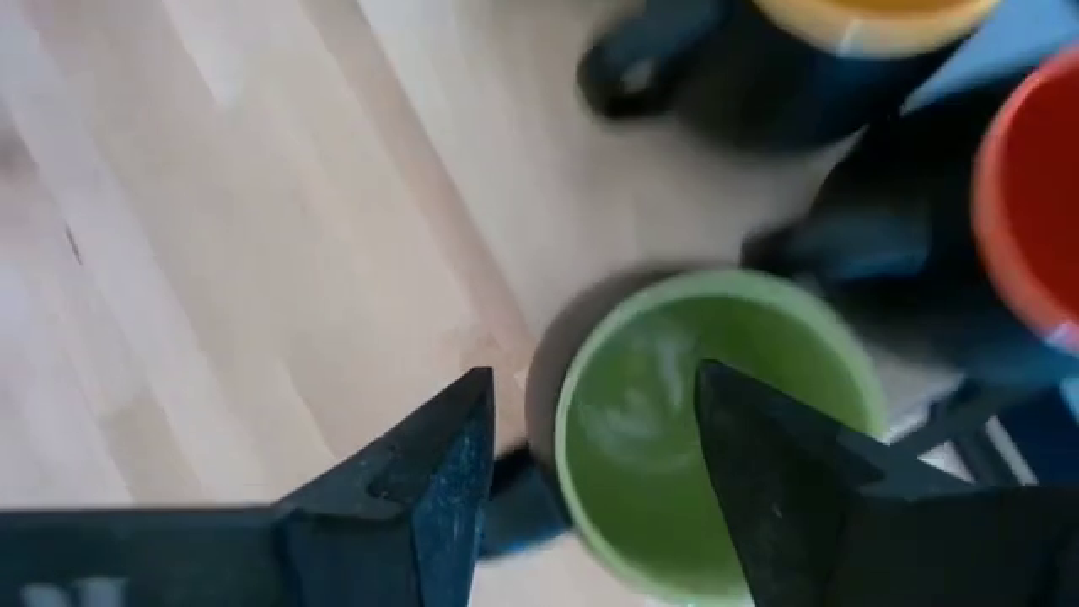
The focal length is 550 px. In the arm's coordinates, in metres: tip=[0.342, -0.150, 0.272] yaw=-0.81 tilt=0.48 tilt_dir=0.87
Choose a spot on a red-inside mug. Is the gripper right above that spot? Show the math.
Red-inside mug: pixel (1032, 188)
Going straight down, the gripper lands at: (577, 379)
Gap right in the picture: about 0.113 m
Gap up in the picture: about 0.052 m
Picture right, in the arm's axes = (cos(yaw), sin(yaw)) = (cos(-0.81), sin(-0.81)) = (0.689, -0.724)
Picture up, in the arm's axes = (-sin(yaw), cos(yaw)) = (0.724, 0.689)
Move = gap right * picture right + gap up * picture up = 0.113 * (0.689, -0.724) + 0.052 * (0.724, 0.689) = (0.116, -0.046) m
Goal = tip + move = (0.342, -0.150) + (0.116, -0.046) = (0.458, -0.196) m
Distance to move = sqrt(0.116^2 + (-0.046)^2) = 0.125 m
Lined up (within 0.02 m)? 0.125 >= 0.02, so no
